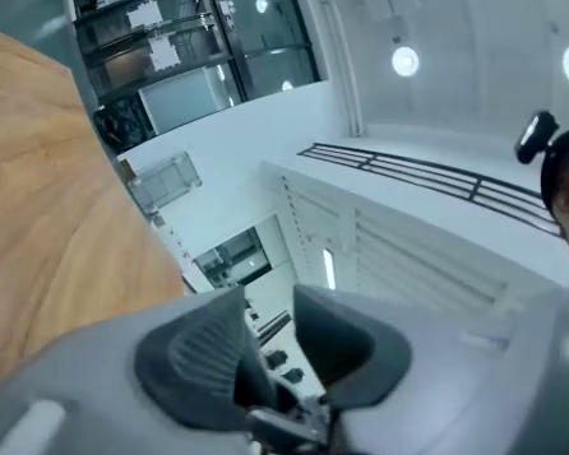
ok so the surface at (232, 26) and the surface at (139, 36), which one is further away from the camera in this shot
The surface at (232, 26).
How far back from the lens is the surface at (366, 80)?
9.6 ft.
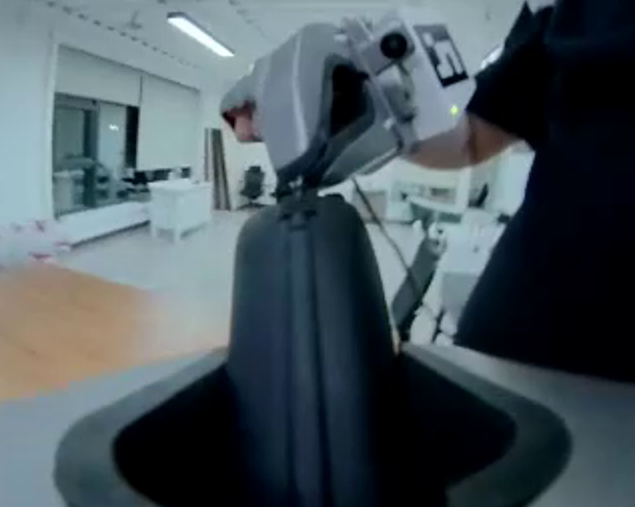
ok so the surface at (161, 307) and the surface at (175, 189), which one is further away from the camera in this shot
The surface at (175, 189).
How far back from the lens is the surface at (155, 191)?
11.0 ft.
